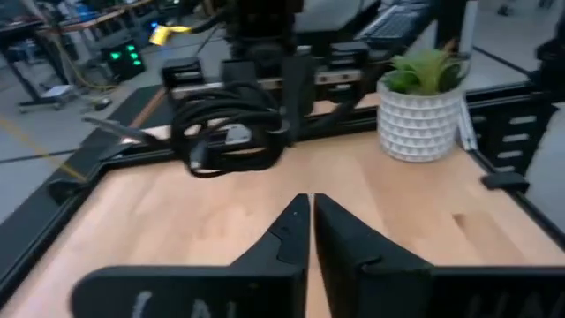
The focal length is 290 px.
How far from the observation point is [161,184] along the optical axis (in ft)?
1.90

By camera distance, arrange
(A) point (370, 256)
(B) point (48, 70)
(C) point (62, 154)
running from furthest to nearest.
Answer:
(B) point (48, 70), (C) point (62, 154), (A) point (370, 256)

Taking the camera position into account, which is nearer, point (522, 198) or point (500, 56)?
point (522, 198)

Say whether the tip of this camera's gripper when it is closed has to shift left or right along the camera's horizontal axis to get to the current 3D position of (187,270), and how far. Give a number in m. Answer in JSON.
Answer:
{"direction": "left", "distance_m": 0.022}

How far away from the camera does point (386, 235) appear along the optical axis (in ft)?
1.30

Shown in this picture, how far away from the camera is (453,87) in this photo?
0.45 m

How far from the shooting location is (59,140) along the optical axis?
9.706ft

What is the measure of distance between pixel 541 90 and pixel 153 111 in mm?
3264

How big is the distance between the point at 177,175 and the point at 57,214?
0.22 m

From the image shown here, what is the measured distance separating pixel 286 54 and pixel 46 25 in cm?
485.2

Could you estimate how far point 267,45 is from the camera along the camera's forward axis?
247 millimetres

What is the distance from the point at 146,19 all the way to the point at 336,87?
6444mm

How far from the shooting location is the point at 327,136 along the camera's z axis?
0.62 meters

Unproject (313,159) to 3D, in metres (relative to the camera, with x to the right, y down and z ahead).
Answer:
(0.057, -0.005, 0.567)

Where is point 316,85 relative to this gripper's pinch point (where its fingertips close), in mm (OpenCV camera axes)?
(18, -86, 141)

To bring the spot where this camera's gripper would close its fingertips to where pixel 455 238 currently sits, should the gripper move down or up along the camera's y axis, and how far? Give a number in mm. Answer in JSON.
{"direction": "down", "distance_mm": 82}

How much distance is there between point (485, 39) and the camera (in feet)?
11.56

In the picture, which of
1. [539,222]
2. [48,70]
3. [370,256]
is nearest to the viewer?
[370,256]

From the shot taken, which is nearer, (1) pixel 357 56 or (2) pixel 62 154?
(1) pixel 357 56

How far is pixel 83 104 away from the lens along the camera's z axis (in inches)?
148.40

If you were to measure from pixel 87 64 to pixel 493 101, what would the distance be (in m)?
5.34

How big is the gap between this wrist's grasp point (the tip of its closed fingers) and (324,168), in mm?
434

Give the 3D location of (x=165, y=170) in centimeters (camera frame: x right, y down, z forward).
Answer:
(-25.8, 2.0, 61.8)

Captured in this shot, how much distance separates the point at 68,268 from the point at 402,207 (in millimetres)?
521

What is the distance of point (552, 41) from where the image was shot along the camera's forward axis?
1.819ft

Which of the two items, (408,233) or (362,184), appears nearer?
(408,233)

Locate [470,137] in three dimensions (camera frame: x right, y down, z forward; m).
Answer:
(0.342, -0.045, 0.525)
